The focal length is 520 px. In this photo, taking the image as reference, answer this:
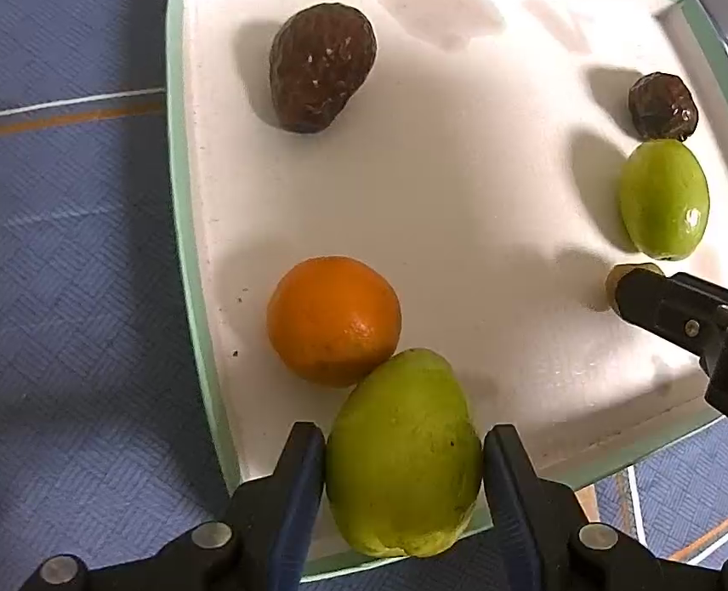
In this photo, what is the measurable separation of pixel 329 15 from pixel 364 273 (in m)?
0.086

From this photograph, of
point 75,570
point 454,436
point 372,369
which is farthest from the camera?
point 372,369

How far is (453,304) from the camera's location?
0.563ft

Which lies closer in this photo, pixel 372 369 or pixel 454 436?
pixel 454 436

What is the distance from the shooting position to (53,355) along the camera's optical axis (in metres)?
0.136

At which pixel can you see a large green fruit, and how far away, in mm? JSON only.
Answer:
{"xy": [403, 466], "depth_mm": 106}

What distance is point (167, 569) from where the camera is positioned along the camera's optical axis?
6.7cm

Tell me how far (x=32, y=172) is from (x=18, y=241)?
24 mm

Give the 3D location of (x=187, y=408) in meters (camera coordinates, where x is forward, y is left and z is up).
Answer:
(0.143, 0.052, -0.033)

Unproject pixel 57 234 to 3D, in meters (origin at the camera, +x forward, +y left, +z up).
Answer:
(0.143, 0.097, 0.019)

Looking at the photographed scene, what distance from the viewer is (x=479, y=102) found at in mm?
196

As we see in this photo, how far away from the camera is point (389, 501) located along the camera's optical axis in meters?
0.105

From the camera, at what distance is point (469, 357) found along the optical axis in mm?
169

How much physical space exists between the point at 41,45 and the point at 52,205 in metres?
0.070

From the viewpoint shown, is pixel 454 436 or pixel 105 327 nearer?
pixel 454 436

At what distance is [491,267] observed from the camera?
0.179 metres

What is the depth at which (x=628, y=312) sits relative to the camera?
0.534 ft

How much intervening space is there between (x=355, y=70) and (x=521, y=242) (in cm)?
8.6
